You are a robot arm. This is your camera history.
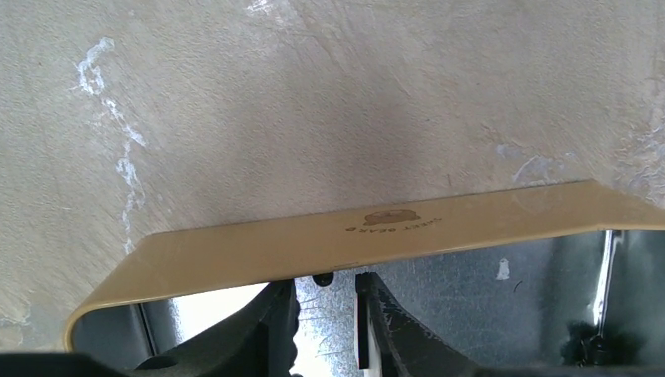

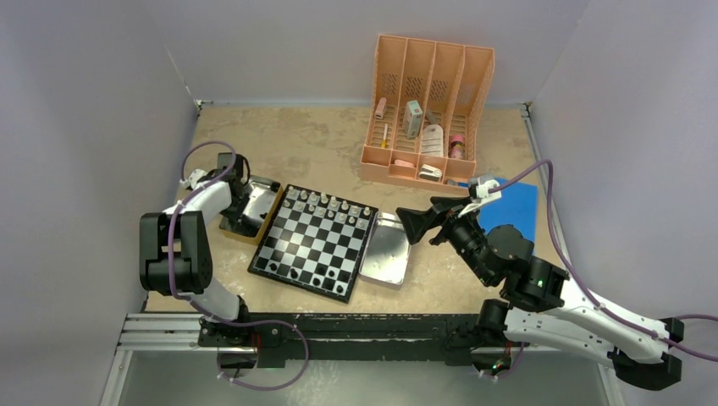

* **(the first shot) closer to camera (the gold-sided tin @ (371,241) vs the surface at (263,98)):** the gold-sided tin @ (371,241)
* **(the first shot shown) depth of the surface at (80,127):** 5.8 in
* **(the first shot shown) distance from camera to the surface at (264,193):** 6.2 in
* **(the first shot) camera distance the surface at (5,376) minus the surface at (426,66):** -4.7 in
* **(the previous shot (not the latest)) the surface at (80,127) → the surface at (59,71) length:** 0.7 in
